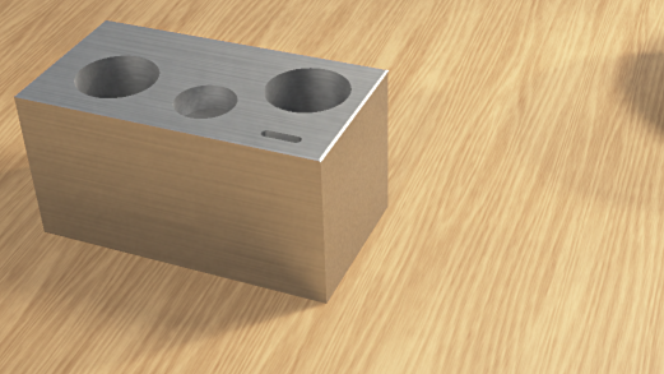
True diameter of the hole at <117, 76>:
1.4 inches
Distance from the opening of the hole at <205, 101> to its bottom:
0.4 inches
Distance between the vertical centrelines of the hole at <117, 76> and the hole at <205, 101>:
1.7 inches
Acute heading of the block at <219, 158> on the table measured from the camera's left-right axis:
23 deg
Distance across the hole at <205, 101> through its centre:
1.0 inches
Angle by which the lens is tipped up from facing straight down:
55 deg
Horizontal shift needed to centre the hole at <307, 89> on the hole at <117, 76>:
3.1 inches
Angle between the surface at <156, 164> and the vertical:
0 deg
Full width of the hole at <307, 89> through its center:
1.4 inches
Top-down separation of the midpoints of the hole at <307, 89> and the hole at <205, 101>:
1.6 inches
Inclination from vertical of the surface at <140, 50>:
89 deg
